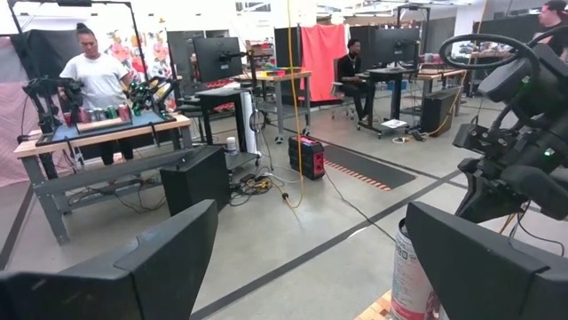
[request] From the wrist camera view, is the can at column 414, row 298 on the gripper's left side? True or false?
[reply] False.
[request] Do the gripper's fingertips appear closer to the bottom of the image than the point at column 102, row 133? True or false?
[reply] True.
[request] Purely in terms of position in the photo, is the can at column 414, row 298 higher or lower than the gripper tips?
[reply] Lower.
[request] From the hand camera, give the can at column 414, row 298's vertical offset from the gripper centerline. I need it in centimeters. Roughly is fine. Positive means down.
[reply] 22
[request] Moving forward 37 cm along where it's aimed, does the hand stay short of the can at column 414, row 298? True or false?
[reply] False.
